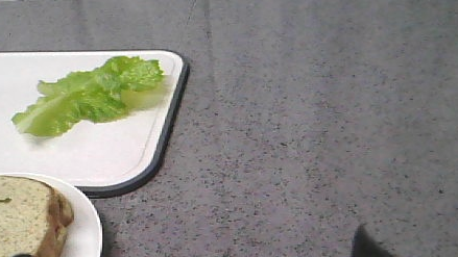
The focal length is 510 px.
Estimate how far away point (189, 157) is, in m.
0.446
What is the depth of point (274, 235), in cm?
36.4
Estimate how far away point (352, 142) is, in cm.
44.0
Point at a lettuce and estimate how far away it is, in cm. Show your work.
Pixel: (70, 100)
Endpoints: (12, 122), (162, 72)
Span in pixels = sqrt((162 - 12)^2 + (122 - 72)^2) = 158 px
Physical span: about 15.0 cm
Distance = focal length * physical span / span in pixels = 510 * 15.0 / 158 = 48.4 cm
